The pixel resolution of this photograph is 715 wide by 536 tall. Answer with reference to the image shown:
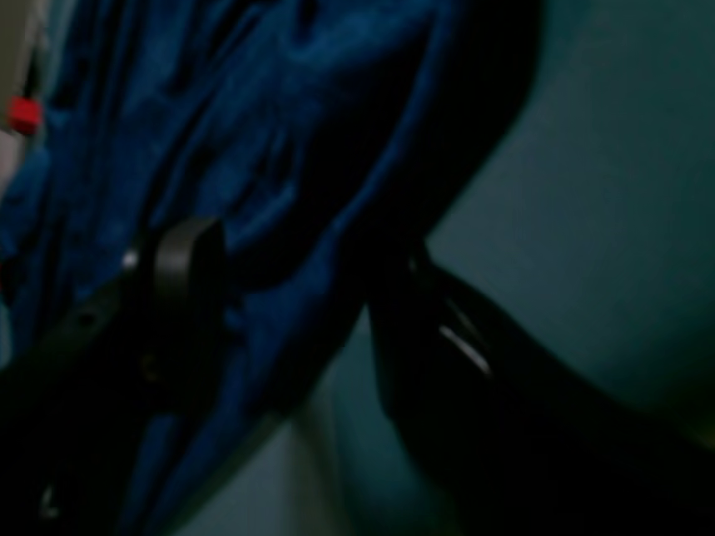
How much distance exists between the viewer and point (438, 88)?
0.365 ft

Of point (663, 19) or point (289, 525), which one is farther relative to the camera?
point (289, 525)

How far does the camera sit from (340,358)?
135mm

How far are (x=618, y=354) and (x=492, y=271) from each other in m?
0.029

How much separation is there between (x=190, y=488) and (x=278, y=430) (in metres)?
0.062

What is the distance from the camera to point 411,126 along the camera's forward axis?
0.115m

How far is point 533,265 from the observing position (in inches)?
4.12

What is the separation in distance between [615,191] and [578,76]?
0.98 inches

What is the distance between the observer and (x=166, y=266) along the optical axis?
7.9 cm

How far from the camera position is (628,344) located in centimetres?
9.3

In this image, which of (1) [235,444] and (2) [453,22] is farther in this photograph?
(1) [235,444]

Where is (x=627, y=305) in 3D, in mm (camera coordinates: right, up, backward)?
(50, -7, -93)

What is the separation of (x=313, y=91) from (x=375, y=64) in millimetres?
18

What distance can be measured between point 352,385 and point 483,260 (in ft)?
0.165

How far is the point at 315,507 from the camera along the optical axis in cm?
13.6

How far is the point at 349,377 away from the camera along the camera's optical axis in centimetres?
13.1

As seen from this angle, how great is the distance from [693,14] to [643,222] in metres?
0.036

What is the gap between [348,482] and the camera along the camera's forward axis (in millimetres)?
129

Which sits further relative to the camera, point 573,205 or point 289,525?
point 289,525

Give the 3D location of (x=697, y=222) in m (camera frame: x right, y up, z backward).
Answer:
(0.058, 0.008, -0.088)

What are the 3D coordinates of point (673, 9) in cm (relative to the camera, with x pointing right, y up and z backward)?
(5.5, 4.6, -8.9)
